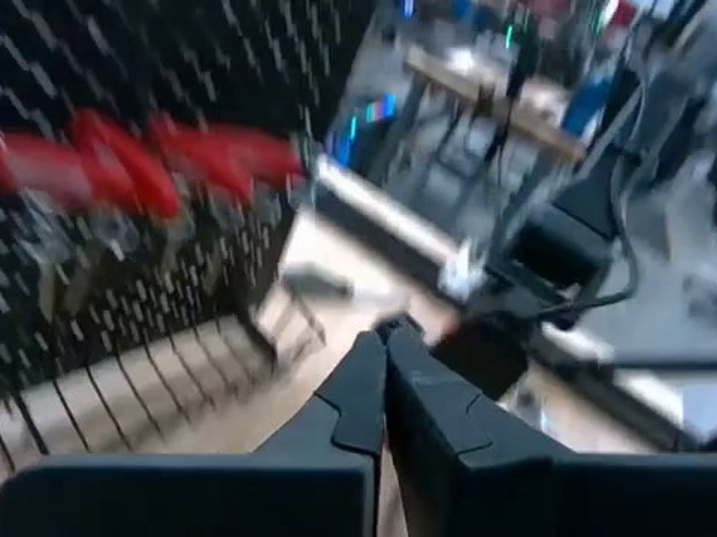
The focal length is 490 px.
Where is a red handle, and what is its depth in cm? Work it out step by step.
Pixel: (102, 139)
Endpoints: (75, 115), (178, 208)
Apparent size = sqrt((178 - 75)**2 + (208 - 115)**2) = 139 px
Real size ~ 7.2 cm
Depth = focal length * real size / apparent size = 490 * 7.2 / 139 = 25.4 cm
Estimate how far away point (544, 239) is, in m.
0.36
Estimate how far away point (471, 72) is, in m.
1.88
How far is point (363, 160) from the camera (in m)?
2.27
